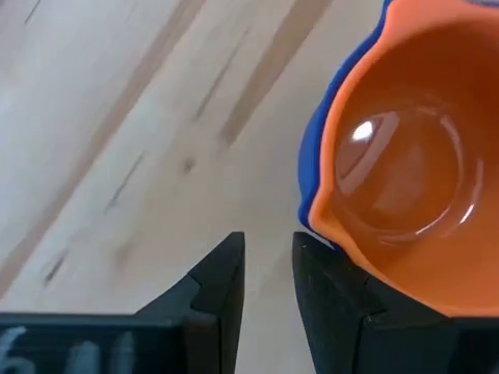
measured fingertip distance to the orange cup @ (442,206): 7.1 centimetres
